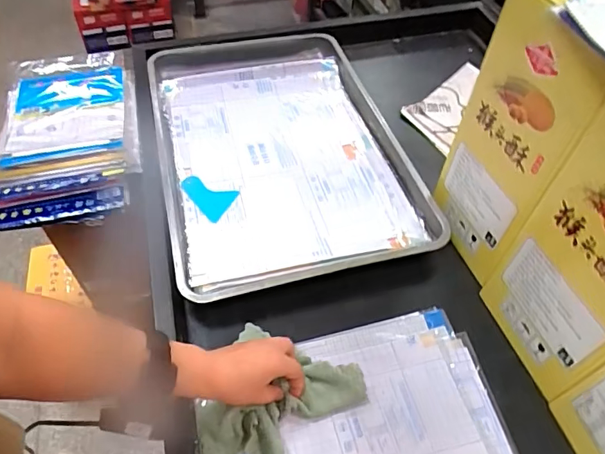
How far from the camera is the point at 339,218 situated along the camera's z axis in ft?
2.329

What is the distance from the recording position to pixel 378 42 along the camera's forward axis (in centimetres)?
98.7

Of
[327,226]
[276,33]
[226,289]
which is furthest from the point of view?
[276,33]

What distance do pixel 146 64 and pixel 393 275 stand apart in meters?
0.590

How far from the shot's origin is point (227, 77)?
870mm

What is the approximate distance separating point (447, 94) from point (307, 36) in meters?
0.305

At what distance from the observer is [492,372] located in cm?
62.7

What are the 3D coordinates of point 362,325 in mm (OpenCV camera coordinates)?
(80, 133, 633)

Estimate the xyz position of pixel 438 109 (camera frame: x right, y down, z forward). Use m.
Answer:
(0.247, -0.214, 0.864)

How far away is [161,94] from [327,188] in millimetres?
361

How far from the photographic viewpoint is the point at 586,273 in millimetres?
473

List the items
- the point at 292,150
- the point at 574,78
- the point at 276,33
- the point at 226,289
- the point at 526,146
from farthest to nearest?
the point at 276,33 → the point at 292,150 → the point at 226,289 → the point at 526,146 → the point at 574,78

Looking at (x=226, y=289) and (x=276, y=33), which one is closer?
(x=226, y=289)

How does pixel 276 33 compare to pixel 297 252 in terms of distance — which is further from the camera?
pixel 276 33

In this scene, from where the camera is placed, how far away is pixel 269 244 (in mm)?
661

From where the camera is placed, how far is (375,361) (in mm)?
595

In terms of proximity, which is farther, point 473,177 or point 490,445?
point 473,177

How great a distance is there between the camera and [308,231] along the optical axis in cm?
66.8

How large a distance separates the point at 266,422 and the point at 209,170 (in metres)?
0.399

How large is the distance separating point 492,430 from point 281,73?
668mm

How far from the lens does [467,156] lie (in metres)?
0.623

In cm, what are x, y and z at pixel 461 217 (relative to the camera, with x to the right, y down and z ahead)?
(22.5, -1.4, 67.6)

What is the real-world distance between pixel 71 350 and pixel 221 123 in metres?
0.551
